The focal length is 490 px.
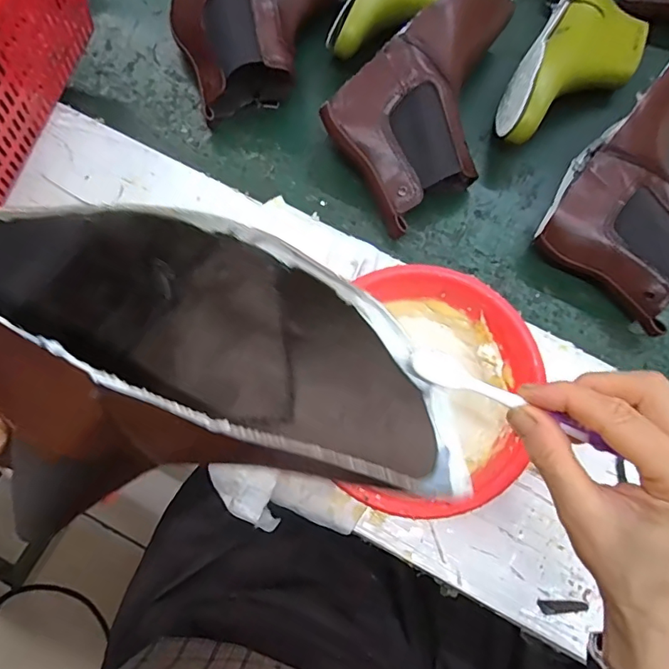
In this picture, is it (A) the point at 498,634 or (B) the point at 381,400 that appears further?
(A) the point at 498,634

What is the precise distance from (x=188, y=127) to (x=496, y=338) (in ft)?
1.352

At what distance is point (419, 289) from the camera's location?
41.1 cm

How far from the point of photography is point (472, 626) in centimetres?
45.7

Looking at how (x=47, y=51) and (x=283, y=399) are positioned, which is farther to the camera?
(x=47, y=51)

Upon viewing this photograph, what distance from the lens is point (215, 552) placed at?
18.23 inches

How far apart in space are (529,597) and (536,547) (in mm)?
42

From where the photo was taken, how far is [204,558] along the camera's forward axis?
0.456m

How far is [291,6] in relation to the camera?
548mm

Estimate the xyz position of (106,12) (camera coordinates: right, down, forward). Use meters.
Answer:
(-0.273, -0.384, 0.611)

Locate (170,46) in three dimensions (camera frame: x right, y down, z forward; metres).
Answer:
(-0.192, -0.337, 0.596)

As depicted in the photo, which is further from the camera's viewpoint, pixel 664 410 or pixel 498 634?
pixel 498 634

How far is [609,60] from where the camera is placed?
555 mm

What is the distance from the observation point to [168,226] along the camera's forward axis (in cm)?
22.0

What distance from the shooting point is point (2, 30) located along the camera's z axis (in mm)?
404

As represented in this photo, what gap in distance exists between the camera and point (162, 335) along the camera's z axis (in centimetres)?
25.4

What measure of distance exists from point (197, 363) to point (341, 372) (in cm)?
7.4

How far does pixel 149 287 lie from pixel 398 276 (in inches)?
8.35

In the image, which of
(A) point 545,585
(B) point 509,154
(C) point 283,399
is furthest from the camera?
(B) point 509,154

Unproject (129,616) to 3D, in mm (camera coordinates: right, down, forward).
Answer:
(-186, 256, 438)

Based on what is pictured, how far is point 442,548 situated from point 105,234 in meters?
0.359

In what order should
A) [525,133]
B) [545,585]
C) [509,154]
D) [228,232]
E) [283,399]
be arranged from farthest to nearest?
[509,154]
[525,133]
[545,585]
[283,399]
[228,232]

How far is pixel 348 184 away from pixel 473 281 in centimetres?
22.0
